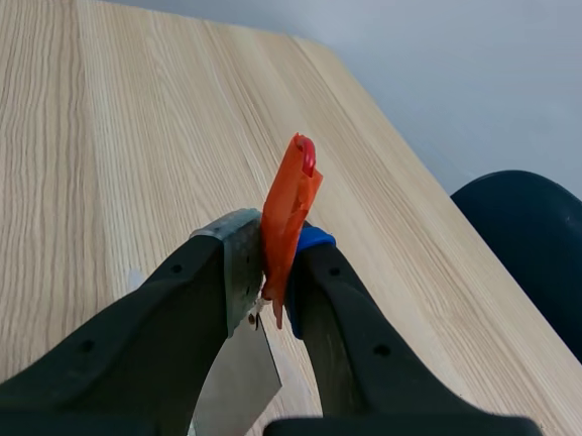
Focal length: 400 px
larger camera distance point <269, 22> or the strip at <288, 208> - point <269, 22>
camera-nearest of point <130, 177> and point <198, 139> - point <130, 177>
3D dist point <53, 229> to point <70, 84> - 18.7 centimetres
point <256, 133> depth (from camera) - 44.5 centimetres
point <70, 84>/point <53, 229> farther from lens - point <70, 84>
distance from camera to point <539, 205> - 45.0 centimetres
real distance point <130, 177> to the strip at <288, 208> - 28.1 centimetres
distance between point <269, 22> and point <198, 139> - 36.4 centimetres
